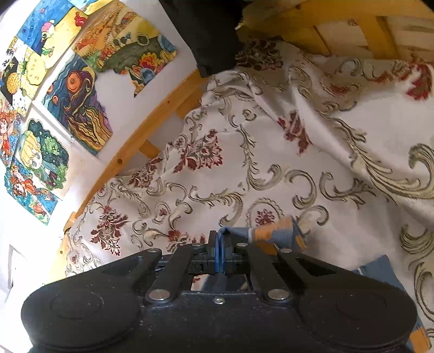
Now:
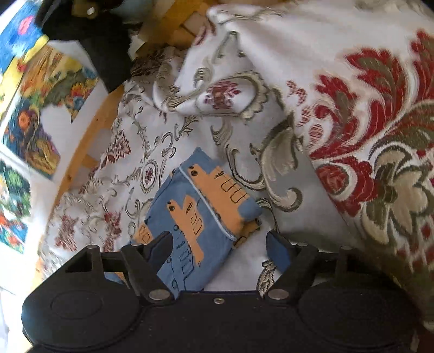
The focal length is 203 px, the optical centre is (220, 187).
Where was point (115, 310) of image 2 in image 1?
on the gripper
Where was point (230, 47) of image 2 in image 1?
out of view
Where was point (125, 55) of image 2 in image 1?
[234, 36]
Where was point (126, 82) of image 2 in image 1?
[223, 70]
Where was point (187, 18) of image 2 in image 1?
[327, 22]
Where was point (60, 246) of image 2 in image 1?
[98, 243]
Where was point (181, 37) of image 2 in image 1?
[306, 37]
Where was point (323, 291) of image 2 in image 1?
on the gripper
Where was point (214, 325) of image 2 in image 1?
on the gripper
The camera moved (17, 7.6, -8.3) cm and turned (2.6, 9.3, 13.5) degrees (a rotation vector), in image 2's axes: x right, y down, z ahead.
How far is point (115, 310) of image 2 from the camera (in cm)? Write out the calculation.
Match in image 1: it moves with the camera, so can't triangulate
Estimated depth ≈ 4.4 cm
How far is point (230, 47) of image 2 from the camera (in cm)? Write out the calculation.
Match in image 1: out of view, so can't triangulate
Estimated depth ≈ 16.5 cm
